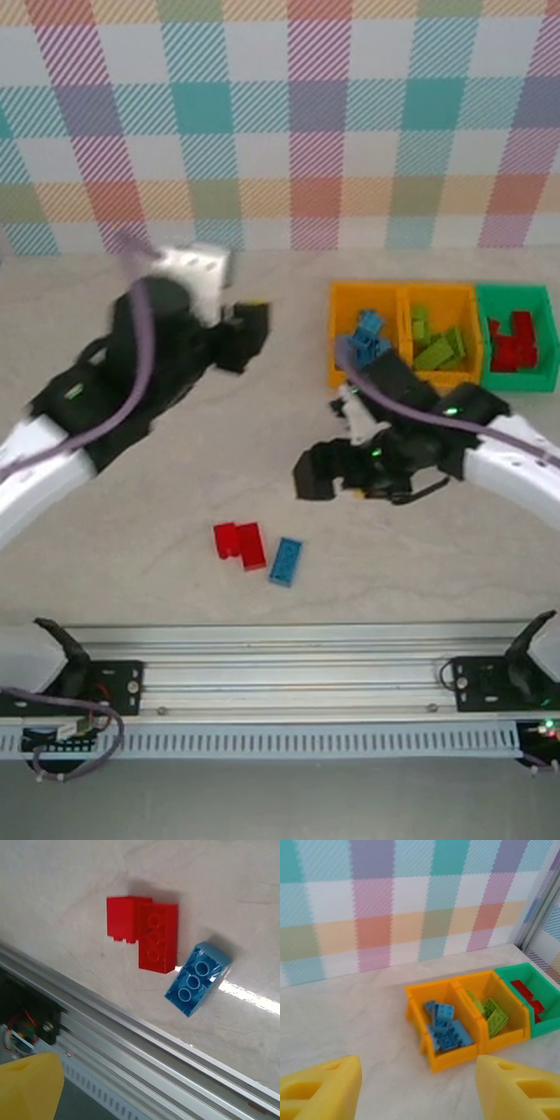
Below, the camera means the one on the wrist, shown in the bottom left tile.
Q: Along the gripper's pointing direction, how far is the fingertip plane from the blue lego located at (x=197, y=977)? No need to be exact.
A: For the fingertips to be even with the blue lego located at (x=197, y=977), the arm must advance 14 centimeters.
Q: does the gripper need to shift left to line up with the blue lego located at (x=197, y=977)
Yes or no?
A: No.
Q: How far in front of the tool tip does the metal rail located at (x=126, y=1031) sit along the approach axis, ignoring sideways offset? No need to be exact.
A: Projected onto the approach axis, the distance from the fingertips to the metal rail located at (x=126, y=1031) comes to 19 centimeters.
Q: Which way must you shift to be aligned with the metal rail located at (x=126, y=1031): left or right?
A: To grasp the metal rail located at (x=126, y=1031), the jaws have to slide left.
